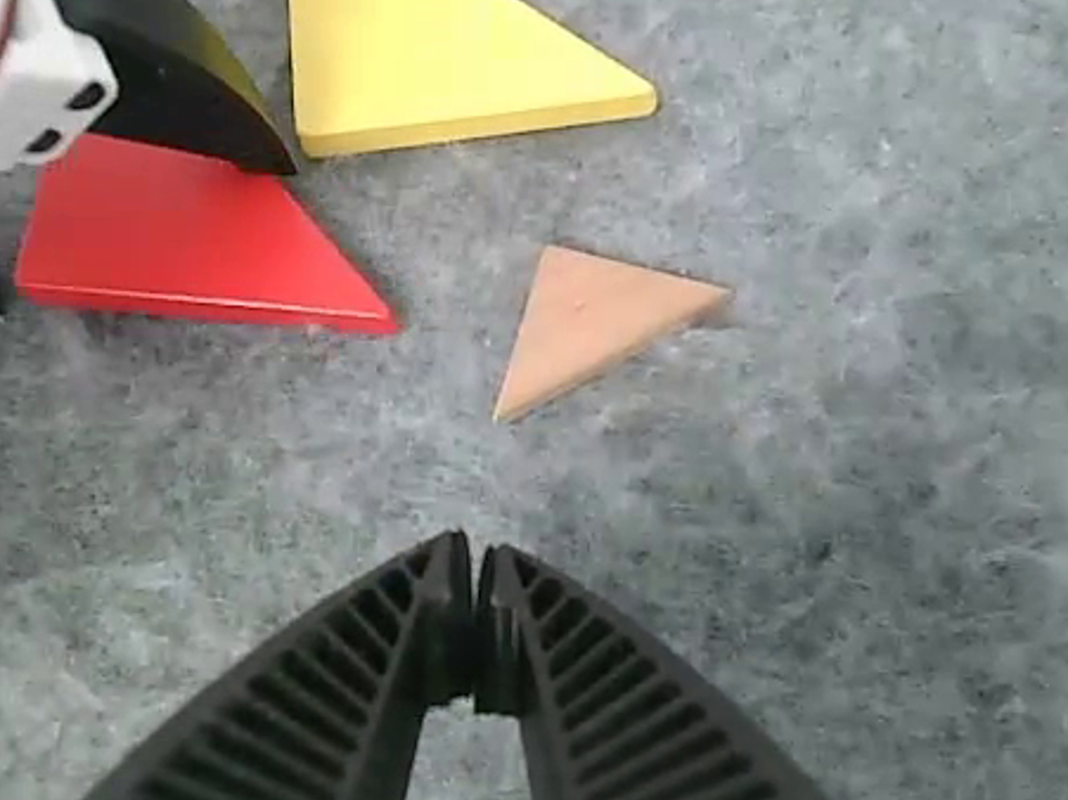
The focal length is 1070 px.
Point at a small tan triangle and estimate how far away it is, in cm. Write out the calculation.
Location: (588, 325)
Opposite edges: (559, 246), (617, 363)
Size in the image = √((617 - 559)² + (363 - 246)²) = 131 px
True size ≈ 2.4 cm
Distance from the camera = focal length × true size / size in the image = 1070 × 2.4 / 131 = 19.6 cm
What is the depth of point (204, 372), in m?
0.199
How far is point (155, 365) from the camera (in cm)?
20.0
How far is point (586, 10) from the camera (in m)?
0.221
